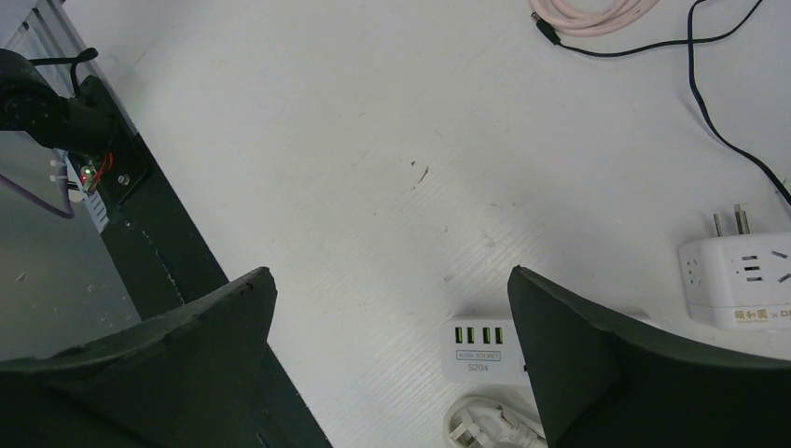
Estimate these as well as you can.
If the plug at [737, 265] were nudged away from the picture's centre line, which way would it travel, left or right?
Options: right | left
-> right
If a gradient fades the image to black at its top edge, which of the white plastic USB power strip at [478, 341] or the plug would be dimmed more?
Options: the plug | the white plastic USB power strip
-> the plug
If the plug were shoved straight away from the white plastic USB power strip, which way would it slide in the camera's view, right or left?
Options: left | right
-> right
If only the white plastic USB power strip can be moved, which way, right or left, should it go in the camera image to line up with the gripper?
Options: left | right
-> left
